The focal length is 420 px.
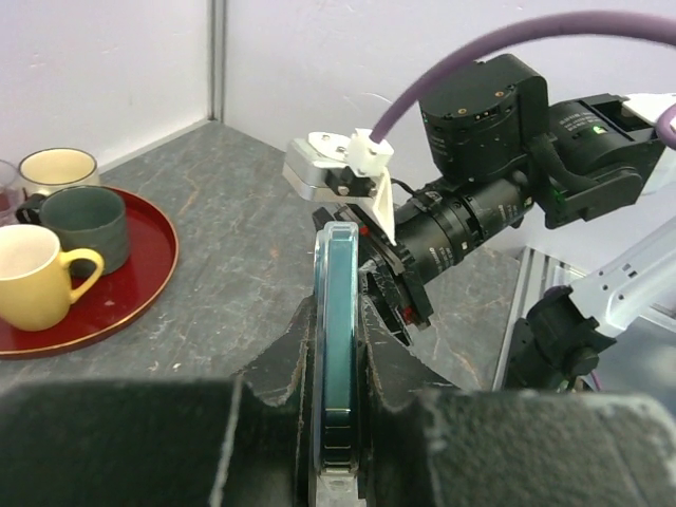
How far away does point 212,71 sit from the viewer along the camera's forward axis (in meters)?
0.870

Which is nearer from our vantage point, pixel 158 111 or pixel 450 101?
pixel 450 101

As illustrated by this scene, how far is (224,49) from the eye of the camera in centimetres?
84.5

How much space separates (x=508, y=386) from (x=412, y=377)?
0.533 metres

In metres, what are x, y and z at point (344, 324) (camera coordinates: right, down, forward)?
(0.000, 0.019, 0.110)

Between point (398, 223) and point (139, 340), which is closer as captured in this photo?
point (398, 223)

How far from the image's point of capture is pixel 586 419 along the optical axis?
0.107ft

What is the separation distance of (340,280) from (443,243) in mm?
177

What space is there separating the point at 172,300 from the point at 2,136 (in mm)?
333

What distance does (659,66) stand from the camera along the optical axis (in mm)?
571

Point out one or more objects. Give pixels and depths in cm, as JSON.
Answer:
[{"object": "phone", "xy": [339, 277], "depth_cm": 11.8}]

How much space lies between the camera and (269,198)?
2.447 feet

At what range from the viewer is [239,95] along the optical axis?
89.2cm

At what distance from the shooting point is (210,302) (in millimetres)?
555

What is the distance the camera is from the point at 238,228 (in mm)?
671

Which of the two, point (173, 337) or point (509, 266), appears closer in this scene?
point (173, 337)

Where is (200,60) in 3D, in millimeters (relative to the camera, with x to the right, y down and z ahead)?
(-294, -396, 837)

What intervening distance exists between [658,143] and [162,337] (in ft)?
1.696
